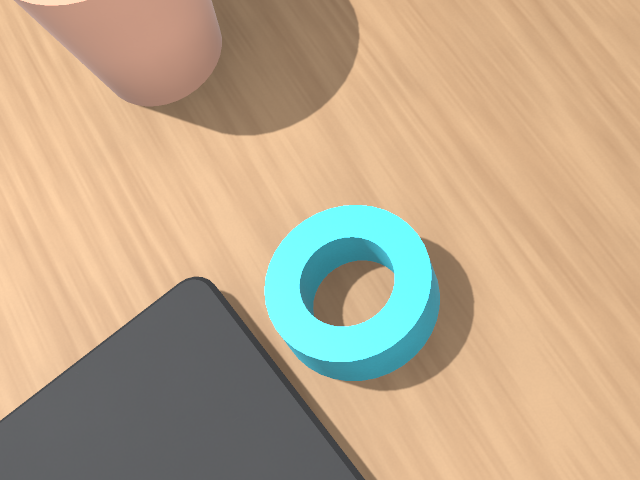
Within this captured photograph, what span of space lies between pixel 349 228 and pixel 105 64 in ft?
0.363

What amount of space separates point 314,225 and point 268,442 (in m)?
0.074

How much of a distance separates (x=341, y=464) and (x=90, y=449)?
3.38 inches

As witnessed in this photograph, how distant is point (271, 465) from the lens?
373 millimetres

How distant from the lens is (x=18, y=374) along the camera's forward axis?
1.388ft

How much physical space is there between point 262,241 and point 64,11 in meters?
0.105

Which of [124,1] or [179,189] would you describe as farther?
[179,189]

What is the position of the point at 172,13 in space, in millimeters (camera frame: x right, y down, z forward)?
(-52, -79, 413)

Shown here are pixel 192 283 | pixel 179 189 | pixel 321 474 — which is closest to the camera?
pixel 321 474

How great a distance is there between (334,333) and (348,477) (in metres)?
0.046

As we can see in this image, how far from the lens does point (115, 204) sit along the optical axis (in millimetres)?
445

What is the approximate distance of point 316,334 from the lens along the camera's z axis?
381 millimetres

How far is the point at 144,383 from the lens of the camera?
0.396m

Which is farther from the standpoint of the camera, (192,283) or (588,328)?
(192,283)

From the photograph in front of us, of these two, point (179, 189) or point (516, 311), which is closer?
point (516, 311)

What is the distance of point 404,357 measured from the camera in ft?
1.266

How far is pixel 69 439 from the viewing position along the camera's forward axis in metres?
0.394

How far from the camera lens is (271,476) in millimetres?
372

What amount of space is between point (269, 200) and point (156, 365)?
0.075 m

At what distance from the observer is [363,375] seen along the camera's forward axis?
15.23 inches

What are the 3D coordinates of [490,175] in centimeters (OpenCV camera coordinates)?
(6.0, -2.3, 41.3)

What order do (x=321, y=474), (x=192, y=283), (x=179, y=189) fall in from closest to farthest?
(x=321, y=474) → (x=192, y=283) → (x=179, y=189)

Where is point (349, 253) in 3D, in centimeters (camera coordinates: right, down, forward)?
(1.0, 0.5, 40.5)
